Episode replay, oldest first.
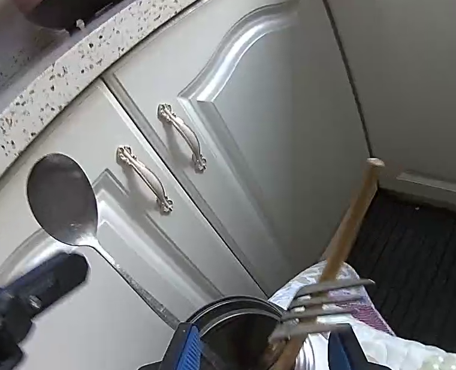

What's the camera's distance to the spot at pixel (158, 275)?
46.8 cm
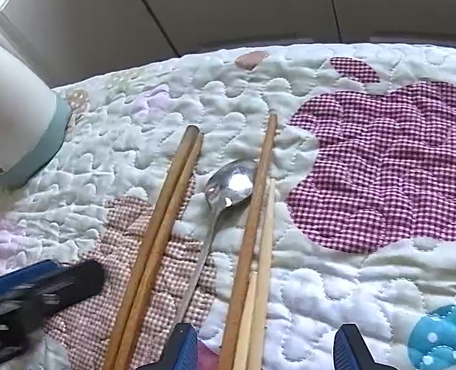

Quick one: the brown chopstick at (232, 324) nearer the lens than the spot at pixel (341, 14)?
yes
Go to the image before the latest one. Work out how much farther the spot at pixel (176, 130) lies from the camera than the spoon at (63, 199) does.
27.9 cm
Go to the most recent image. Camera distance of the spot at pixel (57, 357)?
20.2 cm
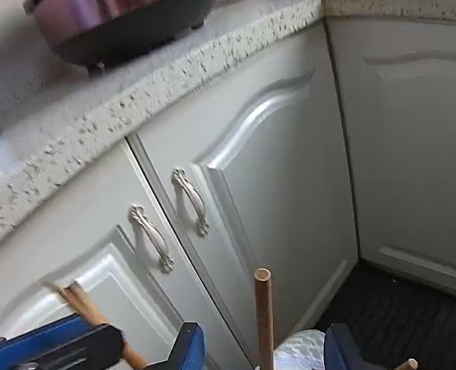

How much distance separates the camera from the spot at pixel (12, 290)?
32.0 cm
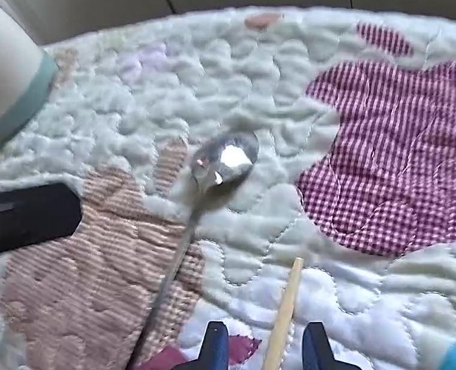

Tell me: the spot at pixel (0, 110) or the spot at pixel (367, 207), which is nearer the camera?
the spot at pixel (367, 207)
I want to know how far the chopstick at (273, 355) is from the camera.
12.7 cm
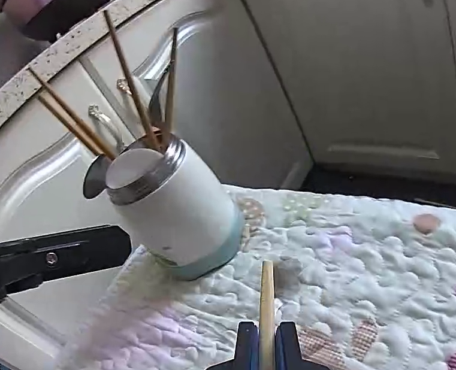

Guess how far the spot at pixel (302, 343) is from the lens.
26.3 cm
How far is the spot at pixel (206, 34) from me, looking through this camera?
75.3 cm
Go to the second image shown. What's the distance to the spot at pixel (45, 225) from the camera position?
27.0 cm
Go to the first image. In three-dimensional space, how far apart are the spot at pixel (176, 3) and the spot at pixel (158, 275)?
33.9 cm
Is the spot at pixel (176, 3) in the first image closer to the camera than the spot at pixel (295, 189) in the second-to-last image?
no
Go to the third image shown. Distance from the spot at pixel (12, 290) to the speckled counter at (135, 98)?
23.4 cm
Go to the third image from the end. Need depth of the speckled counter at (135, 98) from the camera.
37.2 cm
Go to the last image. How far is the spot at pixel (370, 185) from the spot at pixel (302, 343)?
86.5 cm
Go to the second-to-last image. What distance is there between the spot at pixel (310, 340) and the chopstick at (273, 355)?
2.9 cm
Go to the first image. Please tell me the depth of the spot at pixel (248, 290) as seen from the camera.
61.3 cm
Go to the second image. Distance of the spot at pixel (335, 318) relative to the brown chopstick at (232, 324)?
5.0 cm
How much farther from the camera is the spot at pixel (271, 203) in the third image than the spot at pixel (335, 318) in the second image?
46.6 cm
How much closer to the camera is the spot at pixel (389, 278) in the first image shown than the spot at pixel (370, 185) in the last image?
24.1 cm
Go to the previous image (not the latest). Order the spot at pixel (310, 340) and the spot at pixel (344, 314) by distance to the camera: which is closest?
the spot at pixel (310, 340)
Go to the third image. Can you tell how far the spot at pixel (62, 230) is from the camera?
35.6 cm
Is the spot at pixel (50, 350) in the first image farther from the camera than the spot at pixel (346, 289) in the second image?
yes
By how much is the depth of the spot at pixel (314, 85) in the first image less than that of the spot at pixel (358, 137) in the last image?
32.0 cm
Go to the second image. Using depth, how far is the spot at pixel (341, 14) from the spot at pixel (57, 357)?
84.8 cm
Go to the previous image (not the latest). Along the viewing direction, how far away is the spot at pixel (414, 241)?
13.2 cm
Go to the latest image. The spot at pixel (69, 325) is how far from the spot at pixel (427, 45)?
87.6 cm
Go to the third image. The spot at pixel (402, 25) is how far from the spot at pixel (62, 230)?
58.4 cm
